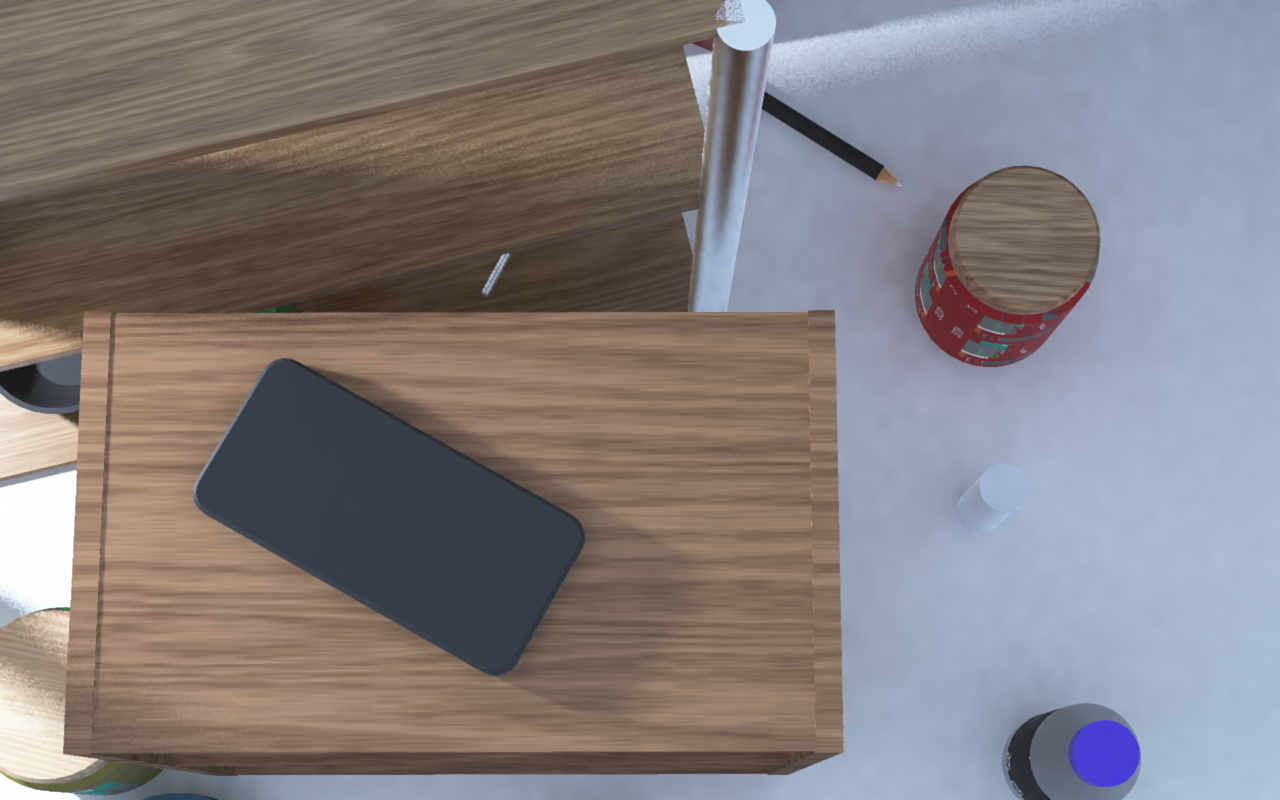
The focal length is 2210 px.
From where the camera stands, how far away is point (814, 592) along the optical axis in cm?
84.4

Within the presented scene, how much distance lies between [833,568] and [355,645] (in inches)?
7.28

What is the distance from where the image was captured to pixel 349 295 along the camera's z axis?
1.180m

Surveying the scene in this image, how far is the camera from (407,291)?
1180mm

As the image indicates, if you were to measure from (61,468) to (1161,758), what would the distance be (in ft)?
1.955

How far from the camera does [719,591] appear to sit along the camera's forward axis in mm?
845

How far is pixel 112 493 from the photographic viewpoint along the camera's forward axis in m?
0.852

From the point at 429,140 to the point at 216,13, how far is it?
221 mm

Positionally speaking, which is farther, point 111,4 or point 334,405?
point 334,405

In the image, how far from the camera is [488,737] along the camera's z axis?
2.736 ft

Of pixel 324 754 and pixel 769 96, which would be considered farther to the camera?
pixel 769 96

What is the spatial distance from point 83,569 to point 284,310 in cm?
33.4

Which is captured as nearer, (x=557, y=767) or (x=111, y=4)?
(x=111, y=4)

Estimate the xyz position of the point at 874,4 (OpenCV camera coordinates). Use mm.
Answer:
(130, -219, 1221)

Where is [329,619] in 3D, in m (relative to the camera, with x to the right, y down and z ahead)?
(-0.118, 0.084, 0.842)

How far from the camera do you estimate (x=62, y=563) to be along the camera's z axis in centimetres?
116.0

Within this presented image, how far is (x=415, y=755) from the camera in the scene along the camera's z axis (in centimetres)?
98.2
